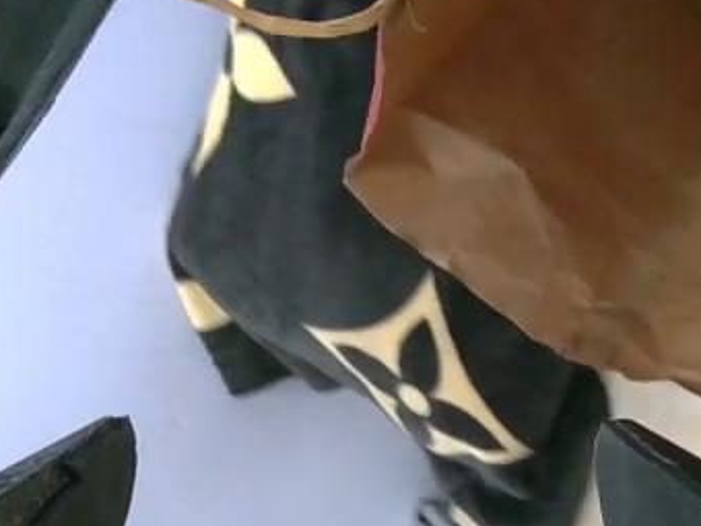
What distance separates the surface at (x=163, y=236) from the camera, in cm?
69.7 cm
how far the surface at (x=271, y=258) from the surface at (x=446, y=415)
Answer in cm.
15.7 cm
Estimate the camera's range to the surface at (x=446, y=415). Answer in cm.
48.1 cm
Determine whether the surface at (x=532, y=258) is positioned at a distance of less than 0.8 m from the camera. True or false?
true
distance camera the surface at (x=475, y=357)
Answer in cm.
47.1 cm
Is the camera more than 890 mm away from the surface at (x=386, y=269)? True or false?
false
